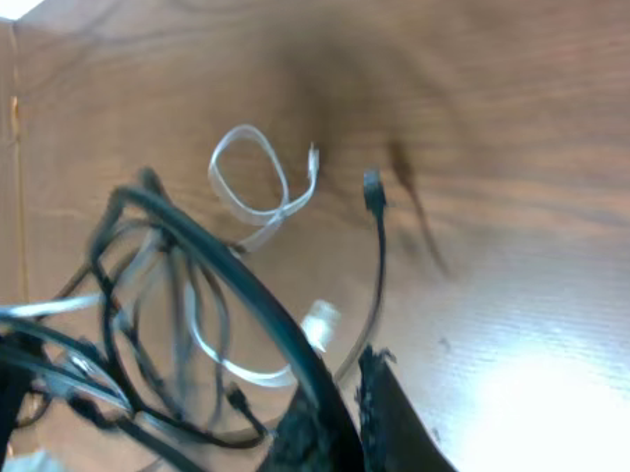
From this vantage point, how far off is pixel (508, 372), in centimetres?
29 centimetres.
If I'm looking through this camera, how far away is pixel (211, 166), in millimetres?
474 millimetres.
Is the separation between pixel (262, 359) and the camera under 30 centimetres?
No.
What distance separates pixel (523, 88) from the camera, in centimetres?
27 centimetres.
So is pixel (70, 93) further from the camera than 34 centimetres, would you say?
Yes.
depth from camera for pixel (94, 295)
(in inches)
27 inches.
